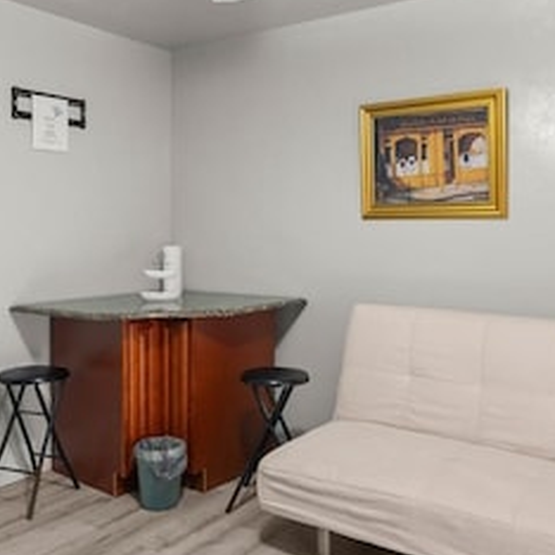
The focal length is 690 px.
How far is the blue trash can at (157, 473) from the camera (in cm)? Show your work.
Opposite edges: (160, 435), (160, 511)
True size ≈ 33.7 cm
Size in the image = 511 − 435 = 76 px
Distance from the camera = focal length × true size ÷ size in the image = 690 × 33.7 ÷ 76 = 306.0 cm
